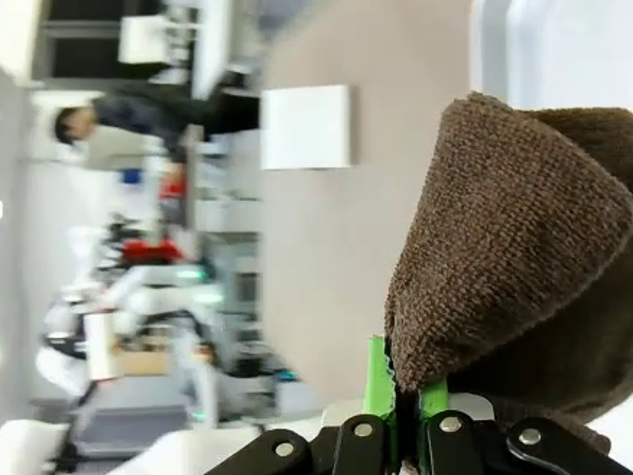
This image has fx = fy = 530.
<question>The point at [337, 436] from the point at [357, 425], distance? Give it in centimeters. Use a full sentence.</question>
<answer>The actual distance between the point at [337, 436] and the point at [357, 425] is close to 0.5 cm.</answer>
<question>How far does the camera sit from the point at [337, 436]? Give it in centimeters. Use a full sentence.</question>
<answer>The point at [337, 436] has a depth from the camera of 10.7 cm.</answer>
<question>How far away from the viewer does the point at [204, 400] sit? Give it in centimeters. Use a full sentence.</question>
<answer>The estimated depth of the point at [204, 400] from the camera is 244.0 cm.</answer>
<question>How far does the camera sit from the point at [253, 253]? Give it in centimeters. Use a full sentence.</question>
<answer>Along the camera's viewing axis, the point at [253, 253] is 253.6 cm out.</answer>
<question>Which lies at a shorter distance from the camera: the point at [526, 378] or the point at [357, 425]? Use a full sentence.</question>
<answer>Of the point at [526, 378] and the point at [357, 425], the shallower in depth is the point at [357, 425].</answer>
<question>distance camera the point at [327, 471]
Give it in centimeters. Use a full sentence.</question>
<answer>The camera sees the point at [327, 471] at a depth of 10.0 cm.</answer>
